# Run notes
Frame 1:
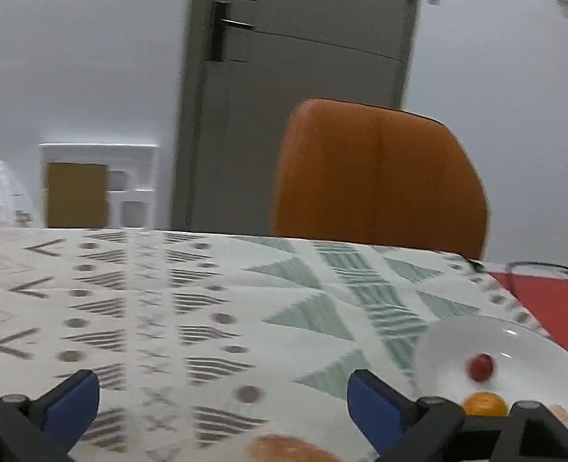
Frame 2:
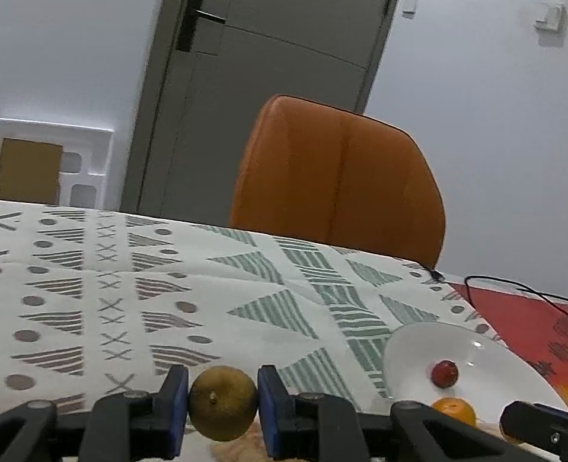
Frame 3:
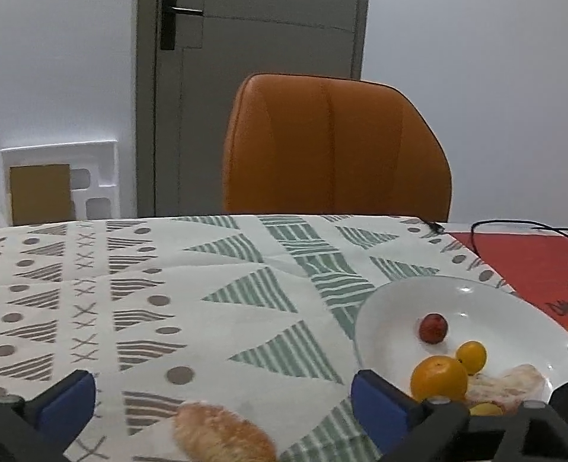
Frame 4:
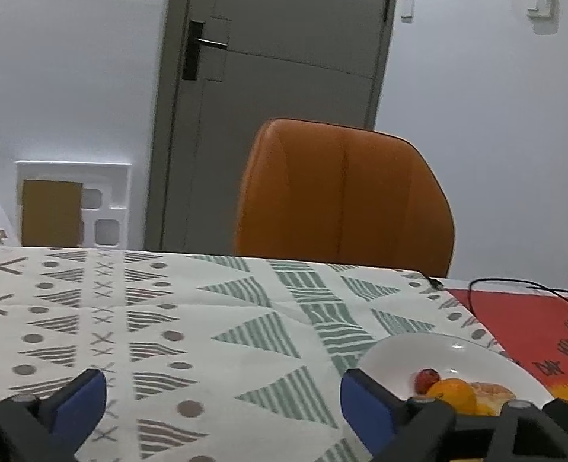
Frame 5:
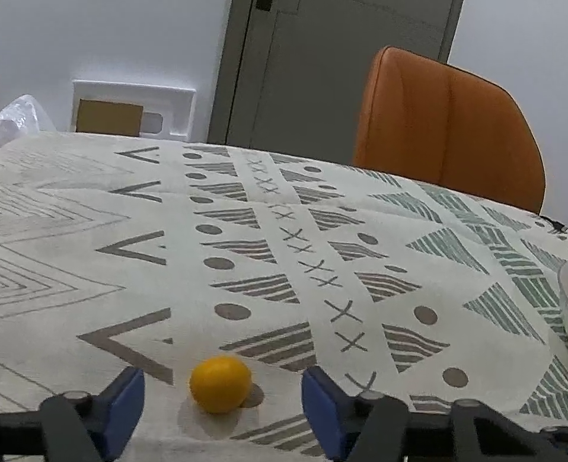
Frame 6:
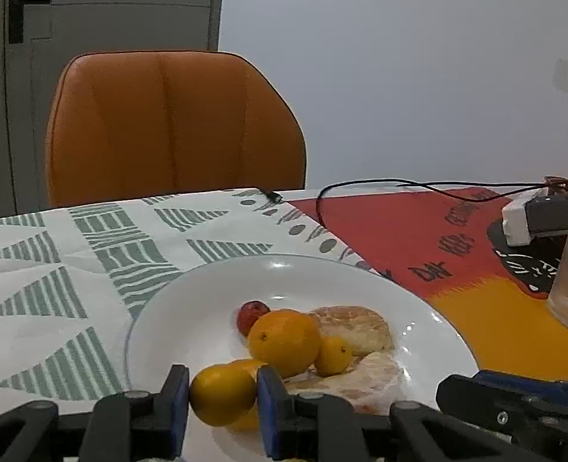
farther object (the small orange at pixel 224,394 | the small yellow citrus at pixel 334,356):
The small yellow citrus.
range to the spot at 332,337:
0.26 meters.
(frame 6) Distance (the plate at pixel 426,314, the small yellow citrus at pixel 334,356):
0.08 meters.
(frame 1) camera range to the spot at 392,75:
1.72 meters.
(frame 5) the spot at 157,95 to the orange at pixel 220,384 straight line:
1.52 meters.
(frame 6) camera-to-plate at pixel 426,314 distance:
0.29 meters.
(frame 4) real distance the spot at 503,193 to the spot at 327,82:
0.88 meters.
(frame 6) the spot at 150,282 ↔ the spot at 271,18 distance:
1.26 meters.
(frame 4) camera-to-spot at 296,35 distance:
1.61 meters.
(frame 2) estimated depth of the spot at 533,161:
1.01 meters.
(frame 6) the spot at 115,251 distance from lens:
0.36 meters.
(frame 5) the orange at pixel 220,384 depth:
0.17 meters.
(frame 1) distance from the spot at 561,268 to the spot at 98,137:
1.54 meters.
